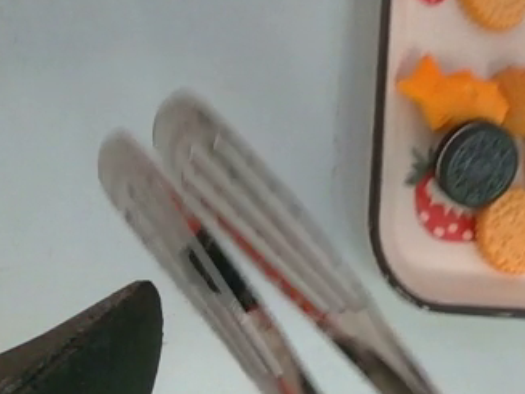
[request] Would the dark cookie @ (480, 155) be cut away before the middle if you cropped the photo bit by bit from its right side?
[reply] yes
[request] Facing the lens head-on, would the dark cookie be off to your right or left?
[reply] left
